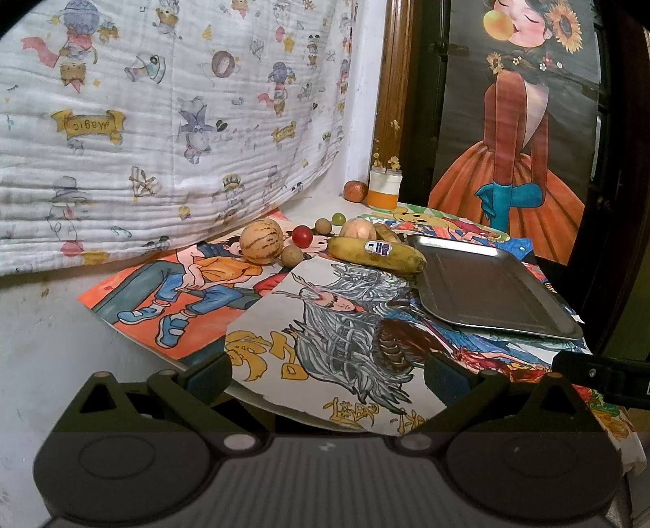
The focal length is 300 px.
Find which of pixel (331,178) and pixel (456,340) lies farther from the camera.
Options: pixel (331,178) | pixel (456,340)
Answer: pixel (331,178)
Has pixel (284,51) got more than 30 in of space between it and the camera?
Options: No | Yes
Answer: No
Less than 19 in between the lens and pixel (267,266)?
Options: Yes | No
Answer: Yes
Which is nearer to us in this shot, pixel (466,362) or pixel (405,369)?
Options: pixel (466,362) | pixel (405,369)
Answer: pixel (405,369)
